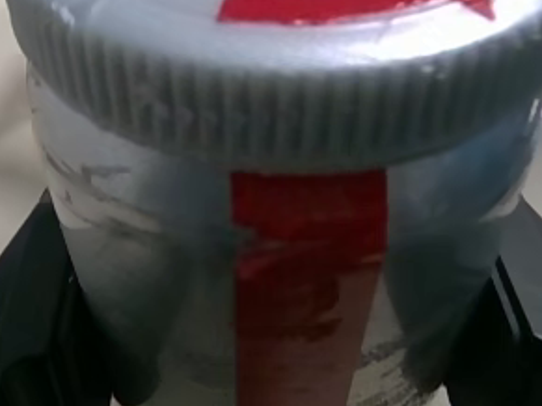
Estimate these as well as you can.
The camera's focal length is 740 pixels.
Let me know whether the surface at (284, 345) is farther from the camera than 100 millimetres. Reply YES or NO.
NO

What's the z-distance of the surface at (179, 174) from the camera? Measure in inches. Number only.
2.4

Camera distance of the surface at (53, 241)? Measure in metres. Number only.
0.093

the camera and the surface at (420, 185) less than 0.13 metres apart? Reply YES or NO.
YES

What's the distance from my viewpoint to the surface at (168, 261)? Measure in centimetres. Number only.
7.0

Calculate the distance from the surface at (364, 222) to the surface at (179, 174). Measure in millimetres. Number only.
16

